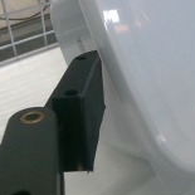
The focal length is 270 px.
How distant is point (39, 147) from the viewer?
6.0 cm

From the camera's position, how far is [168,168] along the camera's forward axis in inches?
4.75

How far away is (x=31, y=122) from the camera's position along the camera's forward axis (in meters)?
0.069

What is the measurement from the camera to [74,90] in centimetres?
7.9

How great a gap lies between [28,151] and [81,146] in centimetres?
2.3

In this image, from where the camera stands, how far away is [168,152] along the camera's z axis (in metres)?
0.117

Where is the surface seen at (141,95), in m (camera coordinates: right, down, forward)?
(0.019, -0.001, 0.114)

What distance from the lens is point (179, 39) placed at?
0.442ft

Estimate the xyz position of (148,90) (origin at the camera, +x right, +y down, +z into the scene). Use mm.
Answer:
(23, -3, 117)

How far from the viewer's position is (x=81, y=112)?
0.249ft

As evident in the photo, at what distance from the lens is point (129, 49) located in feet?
0.371

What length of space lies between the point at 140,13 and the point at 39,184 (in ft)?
0.307

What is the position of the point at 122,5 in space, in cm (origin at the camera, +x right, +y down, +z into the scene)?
(1.1, -4.0, 11.6)

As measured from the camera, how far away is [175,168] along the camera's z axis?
0.120 m
